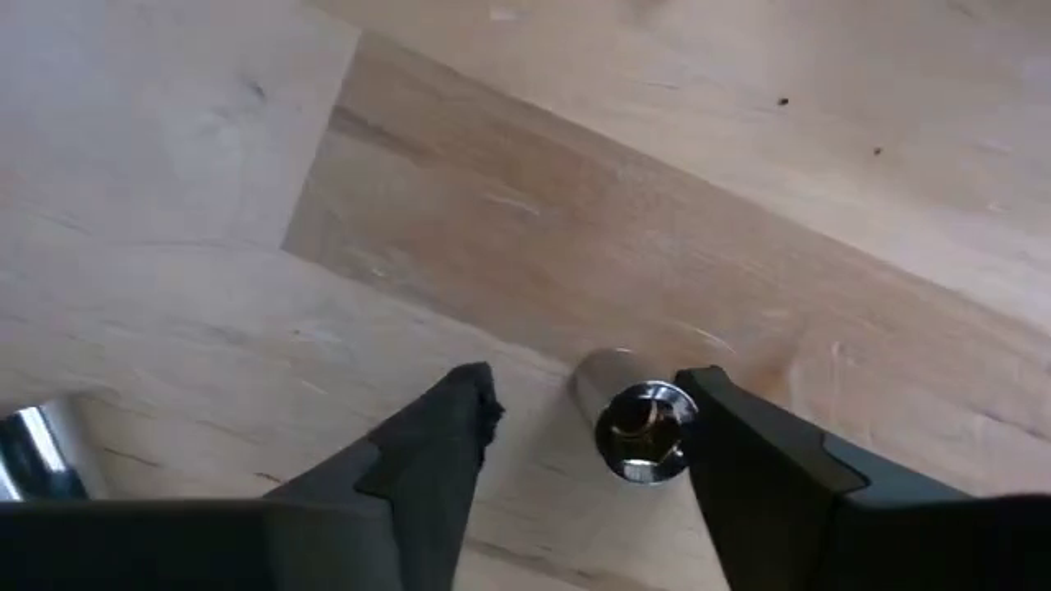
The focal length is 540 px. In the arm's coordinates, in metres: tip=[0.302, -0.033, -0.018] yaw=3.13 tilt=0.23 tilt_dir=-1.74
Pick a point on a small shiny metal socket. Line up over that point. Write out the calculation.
Small shiny metal socket: at (642, 432)
Spot straight below the gripper: (586, 386)
Error right in the image: about 0.006 m
Error up in the image: about 0.000 m
Image right, in the arm's axes = (cos(yaw), sin(yaw)) = (cos(3.13), sin(3.13)) = (-1.000, 0.012)
Image up, in the arm's axes = (-sin(yaw), cos(yaw)) = (-0.012, -1.000)
Move = error right * image right + error up * image up = 0.006 * (-1.000, 0.012) + 0.000 * (-0.012, -1.000) = (-0.006, 0.000) m
New position = tip + move = (0.302, -0.033) + (-0.006, 0.000) = (0.296, -0.033) m
Length of the move = sqrt((-0.006)^2 + 0.000^2) = 0.006 m
Lined up to begin with (within 0.02 m)? 0.006 < 0.02, so yes
